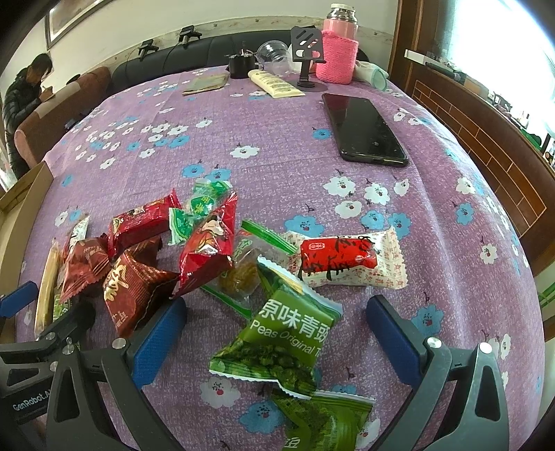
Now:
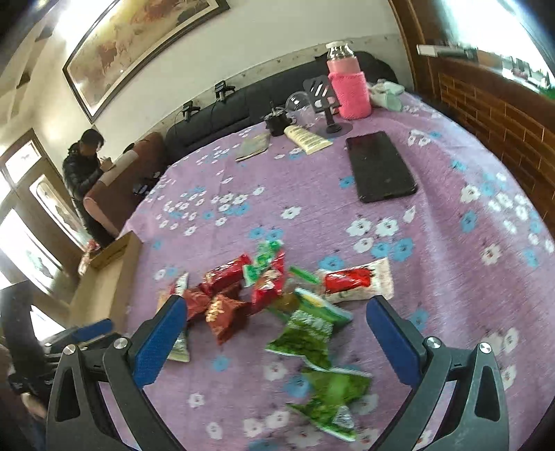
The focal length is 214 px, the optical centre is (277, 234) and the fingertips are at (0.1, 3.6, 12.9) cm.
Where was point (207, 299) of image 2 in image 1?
[106, 260]
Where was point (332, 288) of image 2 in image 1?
[316, 263]
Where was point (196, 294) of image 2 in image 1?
[92, 250]
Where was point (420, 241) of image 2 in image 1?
[420, 220]
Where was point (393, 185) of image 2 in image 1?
[381, 151]
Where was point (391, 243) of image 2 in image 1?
[385, 214]
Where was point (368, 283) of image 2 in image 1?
[374, 263]
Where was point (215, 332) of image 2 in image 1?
[116, 321]
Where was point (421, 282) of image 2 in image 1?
[429, 270]
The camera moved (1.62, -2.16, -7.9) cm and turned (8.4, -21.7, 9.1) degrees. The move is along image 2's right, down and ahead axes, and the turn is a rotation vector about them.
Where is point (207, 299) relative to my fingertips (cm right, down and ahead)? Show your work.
Same point in image 1: (106, 260)
Lens distortion: too large to triangulate
Depth ≈ 19.4 cm
Right of the camera ≈ -6.8 cm
Down from the camera ≈ 6.4 cm
Offset = (right, down, depth) - fingertips = (-6.8, 6.4, 19.4) - (0.1, 3.6, 12.9) = (-6.9, 2.8, 6.5) cm
Would closing now pinch that exact spot? no
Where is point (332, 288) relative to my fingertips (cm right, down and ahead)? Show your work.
Same point in image 1: (316, 263)
Lens distortion: small
Corrected for the turn = (316, 263) rotated by (-8.4, 21.7, -9.1) degrees = (422, 289)
Disparity in x = 422 - 332 = 90 px
Pixels from centre = 422 - 277 = 145 px
Depth = (focal length * move right - pixels from centre * move ahead) / disparity = (214 * 1.62 - 145 * (-7.9)) / 90 = (346.68 - (-1145.5)) / 90 = 1492.18 / 90 = 16.6 cm
Right of the camera ≈ 4.5 cm
Down from the camera ≈ 4.4 cm
Offset = (right, down, depth) - fingertips = (4.5, 4.4, 16.6) - (0.1, 3.6, 12.9) = (4.4, 0.8, 3.7) cm
Would closing now pinch that exact spot? no
